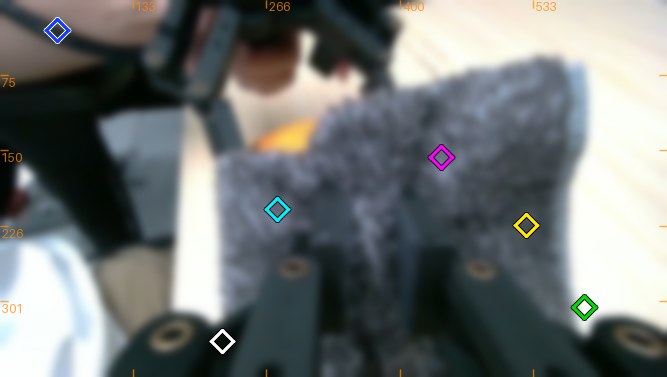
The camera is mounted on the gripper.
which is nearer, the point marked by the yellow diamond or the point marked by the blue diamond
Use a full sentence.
Weighing the point marked by the yellow diamond against the point marked by the blue diamond for camera distance, the nearer is the point marked by the yellow diamond.

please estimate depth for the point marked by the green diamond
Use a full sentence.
The camera's distance to the point marked by the green diamond comes out to 18.4 cm.

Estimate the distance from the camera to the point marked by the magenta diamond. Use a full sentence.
From the lens, the point marked by the magenta diamond is about 9.3 cm away.

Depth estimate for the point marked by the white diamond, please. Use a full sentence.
In camera coordinates, the point marked by the white diamond has a depth of 6.5 cm.

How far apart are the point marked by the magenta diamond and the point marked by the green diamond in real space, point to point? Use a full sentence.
distance from the point marked by the magenta diamond to the point marked by the green diamond is roughly 15.8 cm

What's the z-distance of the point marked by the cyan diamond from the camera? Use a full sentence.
The camera's distance to the point marked by the cyan diamond comes out to 9.1 cm.

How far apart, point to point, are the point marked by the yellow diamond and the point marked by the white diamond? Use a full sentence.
Taking depth into account, the point marked by the yellow diamond and the point marked by the white diamond are 8.7 cm apart.

